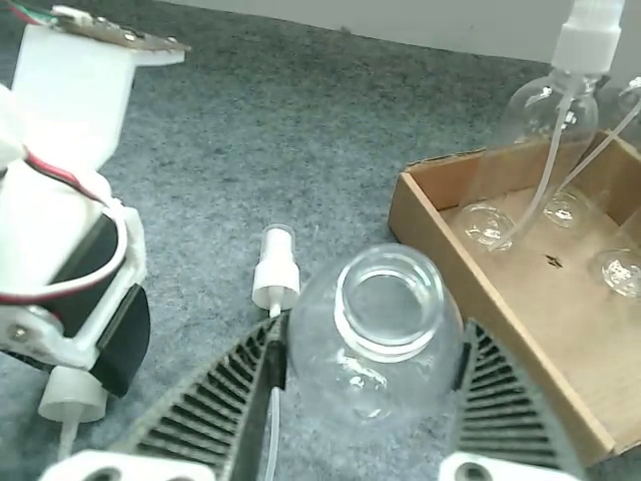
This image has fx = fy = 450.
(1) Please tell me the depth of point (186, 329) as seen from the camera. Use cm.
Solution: Approximately 21.1 centimeters
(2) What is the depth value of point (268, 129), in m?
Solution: Approximately 0.312 meters
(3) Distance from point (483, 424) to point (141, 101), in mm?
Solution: Approximately 309 millimeters
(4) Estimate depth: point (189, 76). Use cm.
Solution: Approximately 34.1 centimeters
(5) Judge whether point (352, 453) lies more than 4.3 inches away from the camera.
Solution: Yep
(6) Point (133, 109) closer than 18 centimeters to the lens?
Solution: Nope
